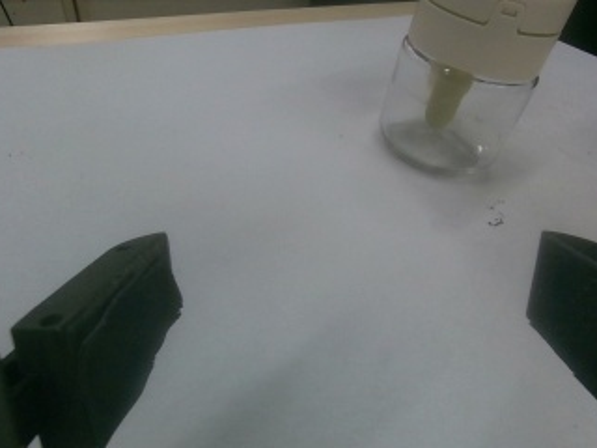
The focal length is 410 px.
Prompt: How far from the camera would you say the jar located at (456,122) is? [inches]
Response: 9.4

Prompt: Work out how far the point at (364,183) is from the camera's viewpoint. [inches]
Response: 9.9

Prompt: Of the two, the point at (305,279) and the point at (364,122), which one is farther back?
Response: point at (364,122)

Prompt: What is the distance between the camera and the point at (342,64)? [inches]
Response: 14.7

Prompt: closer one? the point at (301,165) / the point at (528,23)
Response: point at (528,23)

